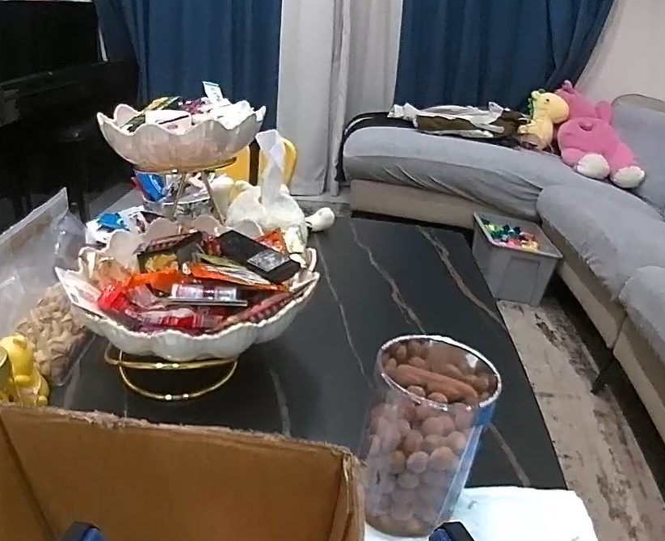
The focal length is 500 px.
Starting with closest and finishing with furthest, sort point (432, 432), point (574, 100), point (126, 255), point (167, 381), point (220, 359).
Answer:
point (432, 432) < point (220, 359) < point (167, 381) < point (126, 255) < point (574, 100)

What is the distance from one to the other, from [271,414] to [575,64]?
267.5 cm

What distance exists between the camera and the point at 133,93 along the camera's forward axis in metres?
2.385

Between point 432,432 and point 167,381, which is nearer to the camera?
point 432,432

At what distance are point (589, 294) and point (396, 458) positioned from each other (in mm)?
1257

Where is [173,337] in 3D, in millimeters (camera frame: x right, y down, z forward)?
(-141, 57, 424)

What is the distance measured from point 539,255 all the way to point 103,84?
1956 mm

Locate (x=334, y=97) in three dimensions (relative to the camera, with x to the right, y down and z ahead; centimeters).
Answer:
(2.8, -87.7, 241.1)

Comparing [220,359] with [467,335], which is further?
[467,335]

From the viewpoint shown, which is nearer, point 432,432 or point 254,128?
point 432,432

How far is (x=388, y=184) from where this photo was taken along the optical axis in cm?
187.2

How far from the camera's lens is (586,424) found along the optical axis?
3.731 feet

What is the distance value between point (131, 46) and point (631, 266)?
2481 millimetres

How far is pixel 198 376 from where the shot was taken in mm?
533

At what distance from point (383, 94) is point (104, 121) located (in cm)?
220.5

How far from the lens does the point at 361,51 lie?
7.915 ft

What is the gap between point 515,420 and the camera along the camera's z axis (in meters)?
0.530

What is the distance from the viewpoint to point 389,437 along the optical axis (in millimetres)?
352

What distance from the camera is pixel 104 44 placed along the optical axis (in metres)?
2.397

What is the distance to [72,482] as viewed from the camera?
0.922ft

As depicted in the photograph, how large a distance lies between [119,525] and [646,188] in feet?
7.445

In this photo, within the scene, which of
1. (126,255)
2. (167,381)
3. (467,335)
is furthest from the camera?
(467,335)

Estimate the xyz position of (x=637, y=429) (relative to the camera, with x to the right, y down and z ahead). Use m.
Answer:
(0.852, 0.372, 1.131)
